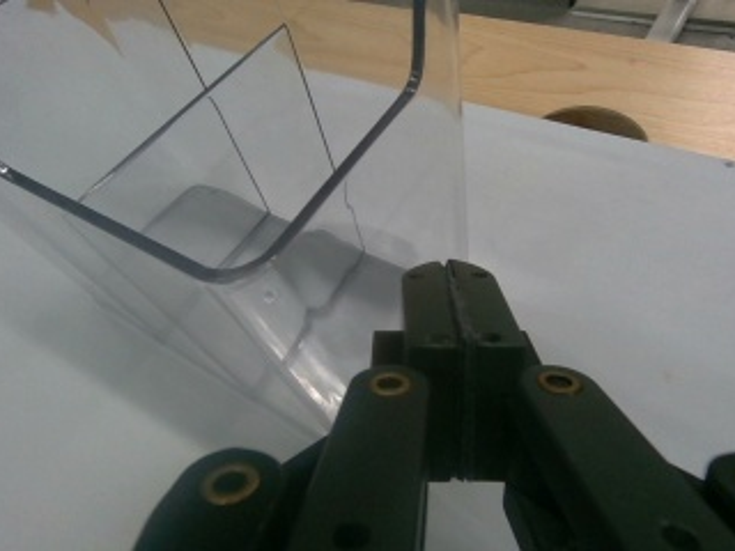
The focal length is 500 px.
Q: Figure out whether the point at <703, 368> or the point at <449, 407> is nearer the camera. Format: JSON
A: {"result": "point at <449, 407>"}
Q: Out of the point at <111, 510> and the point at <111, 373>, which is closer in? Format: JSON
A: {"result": "point at <111, 510>"}
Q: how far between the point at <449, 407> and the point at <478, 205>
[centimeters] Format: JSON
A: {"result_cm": 11.0}
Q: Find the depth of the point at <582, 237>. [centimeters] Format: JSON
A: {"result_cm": 15.7}
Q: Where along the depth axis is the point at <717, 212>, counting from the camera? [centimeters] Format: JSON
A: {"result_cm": 15.1}
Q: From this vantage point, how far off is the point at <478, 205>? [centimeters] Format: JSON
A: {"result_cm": 17.3}
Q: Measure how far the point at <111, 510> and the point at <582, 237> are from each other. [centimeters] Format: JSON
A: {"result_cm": 15.8}
